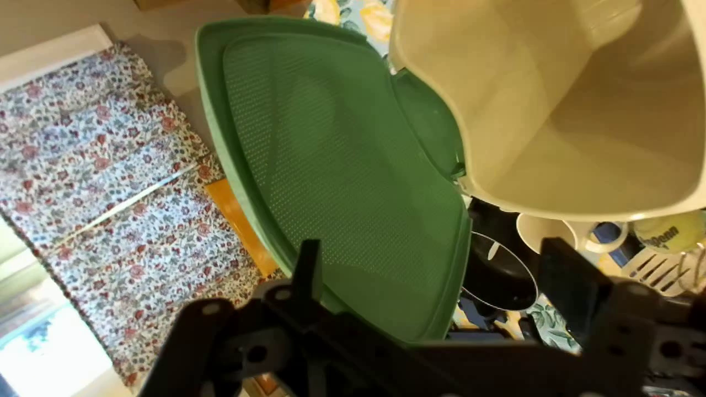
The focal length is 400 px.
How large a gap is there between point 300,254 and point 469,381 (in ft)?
0.244

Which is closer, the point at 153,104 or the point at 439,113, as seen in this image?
the point at 439,113

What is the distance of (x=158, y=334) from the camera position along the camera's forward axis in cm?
149.2

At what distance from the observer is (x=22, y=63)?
4.832ft

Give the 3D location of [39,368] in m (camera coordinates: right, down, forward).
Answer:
(-1.103, 0.584, 1.413)

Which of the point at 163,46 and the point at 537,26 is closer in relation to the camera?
the point at 537,26

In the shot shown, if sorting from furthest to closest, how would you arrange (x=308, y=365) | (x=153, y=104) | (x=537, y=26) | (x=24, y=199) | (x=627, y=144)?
1. (x=153, y=104)
2. (x=24, y=199)
3. (x=537, y=26)
4. (x=627, y=144)
5. (x=308, y=365)

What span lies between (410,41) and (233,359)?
0.299 meters

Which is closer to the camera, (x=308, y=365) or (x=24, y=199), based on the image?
(x=308, y=365)

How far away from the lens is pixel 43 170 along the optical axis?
4.742 ft

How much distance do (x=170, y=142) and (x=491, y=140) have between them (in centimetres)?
155.2

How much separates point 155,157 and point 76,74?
0.409 metres

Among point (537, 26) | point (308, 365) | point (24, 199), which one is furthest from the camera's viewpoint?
point (24, 199)

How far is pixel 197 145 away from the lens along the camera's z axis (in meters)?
1.683

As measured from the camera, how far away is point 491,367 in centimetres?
8.9

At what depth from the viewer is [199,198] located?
1654mm

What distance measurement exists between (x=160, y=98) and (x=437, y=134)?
158.9 centimetres

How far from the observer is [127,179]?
5.096ft

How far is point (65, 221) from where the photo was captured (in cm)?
144.7

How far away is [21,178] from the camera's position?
4.644 feet

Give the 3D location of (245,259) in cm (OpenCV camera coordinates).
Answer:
(-45.9, 24.2, 167.8)

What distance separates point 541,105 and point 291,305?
0.373 metres

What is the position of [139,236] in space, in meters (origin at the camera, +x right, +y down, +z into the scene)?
(-0.820, 0.135, 1.537)
